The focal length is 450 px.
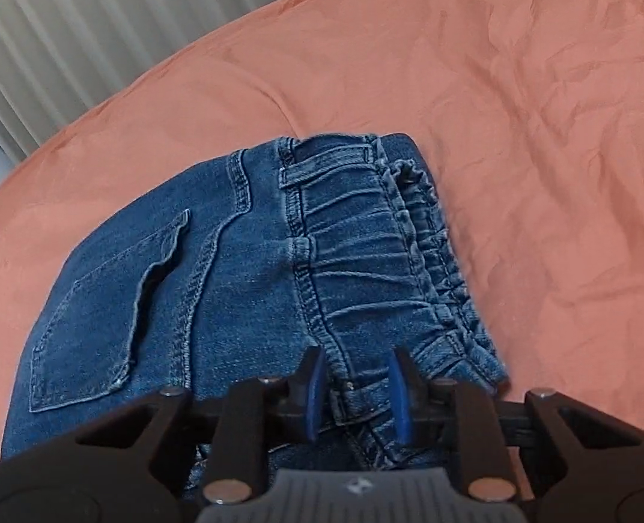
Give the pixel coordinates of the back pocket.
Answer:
(108, 319)

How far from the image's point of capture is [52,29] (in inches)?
48.53

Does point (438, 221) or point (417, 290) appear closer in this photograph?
point (417, 290)

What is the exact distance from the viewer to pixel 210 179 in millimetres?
268

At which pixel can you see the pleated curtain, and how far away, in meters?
(97, 0), 1.206 meters

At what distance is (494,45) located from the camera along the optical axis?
327 millimetres

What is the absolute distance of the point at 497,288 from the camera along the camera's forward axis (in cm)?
19.4

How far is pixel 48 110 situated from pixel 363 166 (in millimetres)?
1703

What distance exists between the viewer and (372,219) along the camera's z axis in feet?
0.662

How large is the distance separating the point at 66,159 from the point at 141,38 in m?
0.850

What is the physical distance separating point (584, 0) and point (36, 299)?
618 mm

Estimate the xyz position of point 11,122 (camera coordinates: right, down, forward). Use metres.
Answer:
(-1.269, -0.540, 1.417)

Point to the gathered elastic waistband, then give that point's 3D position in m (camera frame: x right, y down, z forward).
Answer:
(409, 263), at (0.037, 0.001, 0.188)

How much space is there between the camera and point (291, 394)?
0.099m

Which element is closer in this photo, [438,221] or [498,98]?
[438,221]

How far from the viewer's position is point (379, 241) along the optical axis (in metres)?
0.194

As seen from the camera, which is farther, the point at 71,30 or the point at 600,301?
the point at 71,30

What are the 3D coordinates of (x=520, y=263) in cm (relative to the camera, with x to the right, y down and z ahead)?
(9.3, 0.1, 19.5)

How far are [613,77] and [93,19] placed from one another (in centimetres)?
159.9

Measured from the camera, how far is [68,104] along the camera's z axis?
142.4 centimetres
